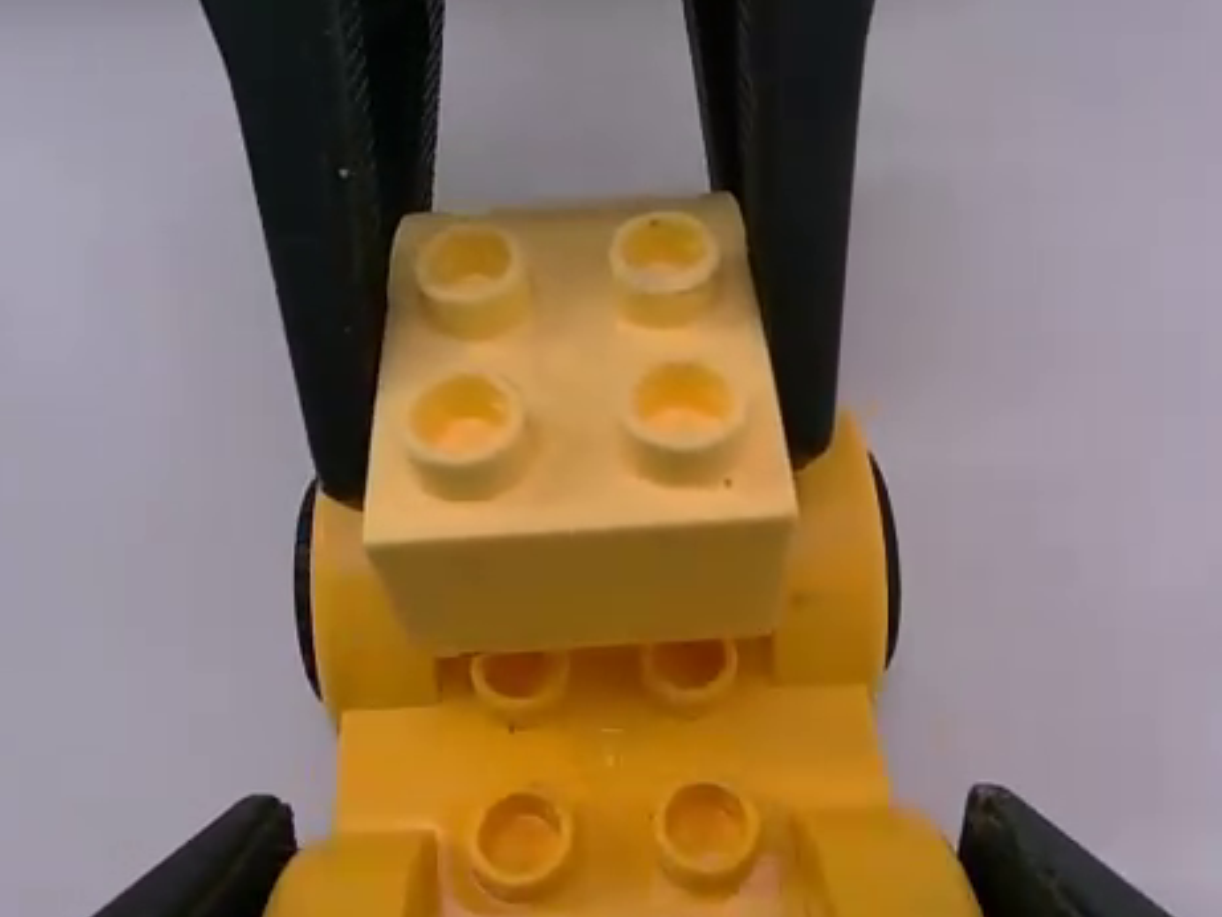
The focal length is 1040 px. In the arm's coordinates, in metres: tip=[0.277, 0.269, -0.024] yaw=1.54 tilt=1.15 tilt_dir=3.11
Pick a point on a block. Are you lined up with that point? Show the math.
Block: pixel (579, 486)
Going straight down, the gripper lands at: (623, 851)
Error right in the picture ≈ -0.004 m
Error up in the picture ≈ 0.019 m
Picture right, in the arm's axes = (cos(yaw), sin(yaw)) = (cos(1.54), sin(1.54)) = (0.031, 1.000)
Picture up, in the arm's axes = (-sin(yaw), cos(yaw)) = (-1.000, 0.031)
Move = error right × picture right + error up × picture up = -0.004 × (0.031, 1.000) + 0.019 × (-1.000, 0.031) = (-0.019, -0.003) m
Goal = tip + move = (0.277, 0.269) + (-0.019, -0.003) = (0.258, 0.266) m
Distance to move = √((-0.019)² + (-0.003)²) = 0.019 m
Lined up (within 0.02 m)? 0.019 < 0.02, so yes
